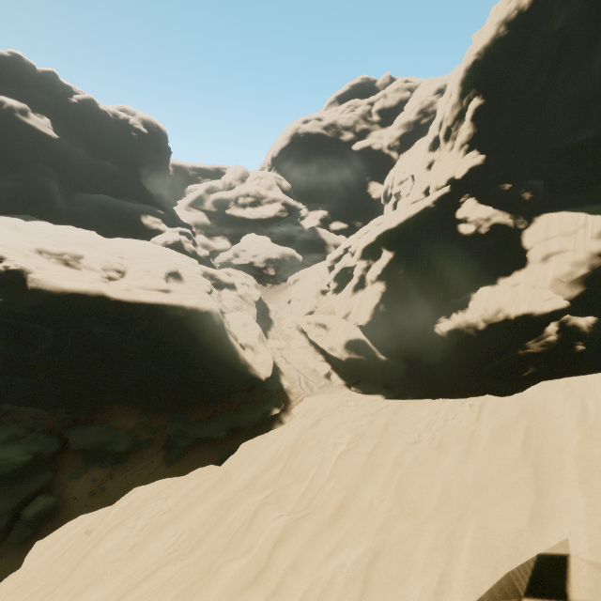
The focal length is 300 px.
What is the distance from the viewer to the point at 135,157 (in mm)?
61812

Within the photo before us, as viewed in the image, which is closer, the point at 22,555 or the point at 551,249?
the point at 22,555

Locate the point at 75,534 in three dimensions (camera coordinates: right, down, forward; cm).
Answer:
(-851, 886, 1137)

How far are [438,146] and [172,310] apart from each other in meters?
38.5

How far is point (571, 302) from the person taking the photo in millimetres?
24109

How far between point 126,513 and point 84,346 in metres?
15.8

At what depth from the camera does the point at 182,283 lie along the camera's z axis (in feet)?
98.8

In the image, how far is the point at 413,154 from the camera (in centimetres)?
5462

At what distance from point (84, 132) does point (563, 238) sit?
7612 centimetres

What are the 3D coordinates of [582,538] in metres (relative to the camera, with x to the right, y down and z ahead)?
(4.68, 3.95, 4.98)

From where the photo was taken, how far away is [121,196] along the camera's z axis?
57.6 metres

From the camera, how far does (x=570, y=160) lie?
102ft

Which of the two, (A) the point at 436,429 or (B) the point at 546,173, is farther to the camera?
(B) the point at 546,173

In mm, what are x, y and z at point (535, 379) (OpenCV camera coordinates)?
(19154, 6461, 24469)

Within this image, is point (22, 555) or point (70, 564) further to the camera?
point (22, 555)

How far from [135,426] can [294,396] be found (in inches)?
549

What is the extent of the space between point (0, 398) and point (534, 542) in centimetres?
3157

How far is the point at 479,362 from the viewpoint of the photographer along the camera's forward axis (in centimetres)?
2736

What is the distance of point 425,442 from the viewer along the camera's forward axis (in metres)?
9.95

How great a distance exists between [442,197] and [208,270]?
3184cm

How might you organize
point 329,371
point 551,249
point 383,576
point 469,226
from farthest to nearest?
1. point 329,371
2. point 469,226
3. point 551,249
4. point 383,576

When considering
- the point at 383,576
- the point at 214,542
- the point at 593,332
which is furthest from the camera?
the point at 593,332

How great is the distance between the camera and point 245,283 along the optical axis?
48438mm
